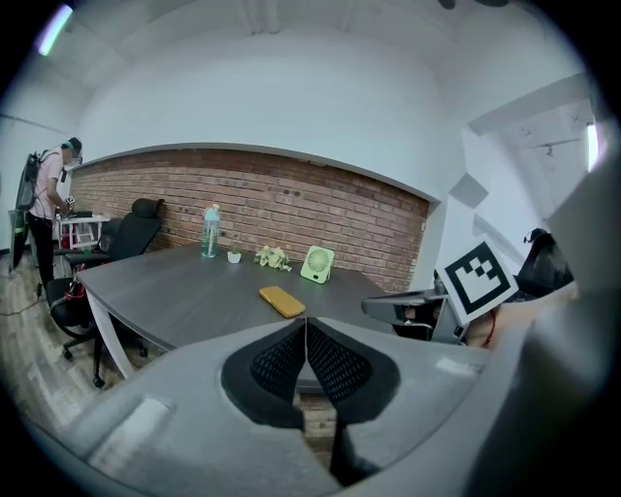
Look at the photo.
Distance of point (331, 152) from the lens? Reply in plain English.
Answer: The camera sees point (331, 152) at a depth of 79.6 cm.
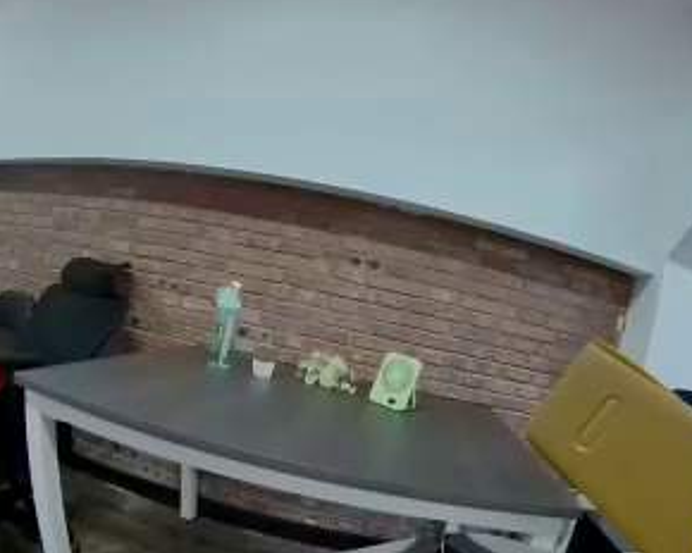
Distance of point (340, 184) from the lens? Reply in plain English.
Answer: The camera sees point (340, 184) at a depth of 134.6 cm.
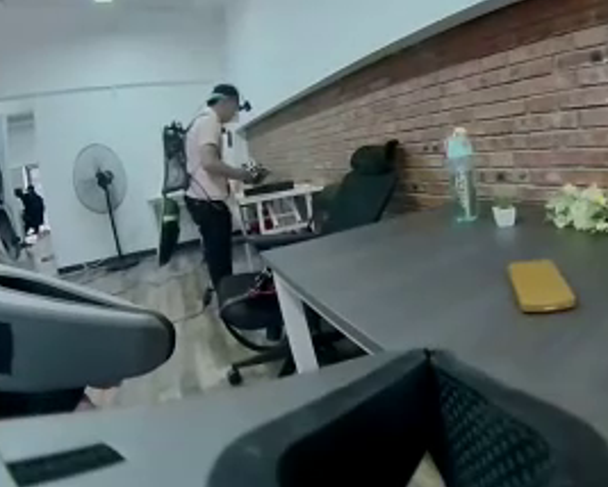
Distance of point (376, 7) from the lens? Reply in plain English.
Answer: The camera sees point (376, 7) at a depth of 130.1 cm.
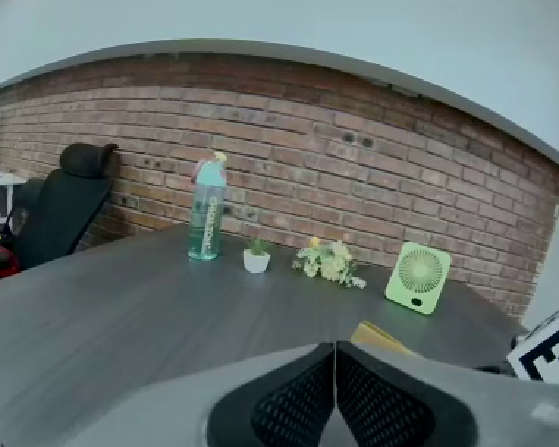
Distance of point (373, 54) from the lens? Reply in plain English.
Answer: The camera sees point (373, 54) at a depth of 57.5 cm.
